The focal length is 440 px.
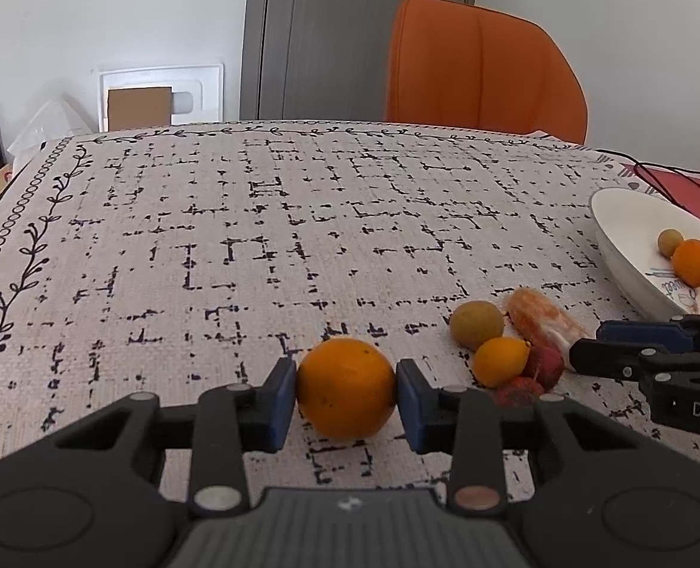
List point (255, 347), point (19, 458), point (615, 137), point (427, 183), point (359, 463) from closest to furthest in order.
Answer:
point (19, 458) → point (359, 463) → point (255, 347) → point (427, 183) → point (615, 137)

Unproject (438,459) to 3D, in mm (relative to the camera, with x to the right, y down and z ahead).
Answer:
(36, 72, 168)

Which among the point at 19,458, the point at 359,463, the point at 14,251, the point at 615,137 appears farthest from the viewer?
the point at 615,137

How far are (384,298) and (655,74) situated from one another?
107.3cm

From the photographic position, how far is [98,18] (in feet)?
3.743

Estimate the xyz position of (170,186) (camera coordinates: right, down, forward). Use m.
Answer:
(-0.133, -0.072, 0.303)

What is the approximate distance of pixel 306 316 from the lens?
0.714 feet

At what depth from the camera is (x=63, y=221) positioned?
254mm

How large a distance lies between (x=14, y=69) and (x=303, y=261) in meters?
1.670

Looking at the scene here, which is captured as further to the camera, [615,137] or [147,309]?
[615,137]

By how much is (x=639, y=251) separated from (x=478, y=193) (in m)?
0.152

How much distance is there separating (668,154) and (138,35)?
5.447ft

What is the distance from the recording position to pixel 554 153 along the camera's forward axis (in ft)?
1.606

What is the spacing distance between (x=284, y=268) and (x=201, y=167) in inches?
5.68

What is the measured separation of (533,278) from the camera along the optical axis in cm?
27.3

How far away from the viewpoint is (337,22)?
4.612 ft

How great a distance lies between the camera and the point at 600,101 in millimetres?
1011

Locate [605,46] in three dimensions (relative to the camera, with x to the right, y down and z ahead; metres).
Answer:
(0.709, -0.646, 0.940)

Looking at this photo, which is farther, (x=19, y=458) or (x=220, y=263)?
(x=220, y=263)

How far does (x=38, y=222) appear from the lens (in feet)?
0.812

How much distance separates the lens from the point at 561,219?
1.138ft

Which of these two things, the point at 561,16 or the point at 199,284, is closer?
the point at 199,284

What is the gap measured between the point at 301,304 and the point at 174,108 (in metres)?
1.497
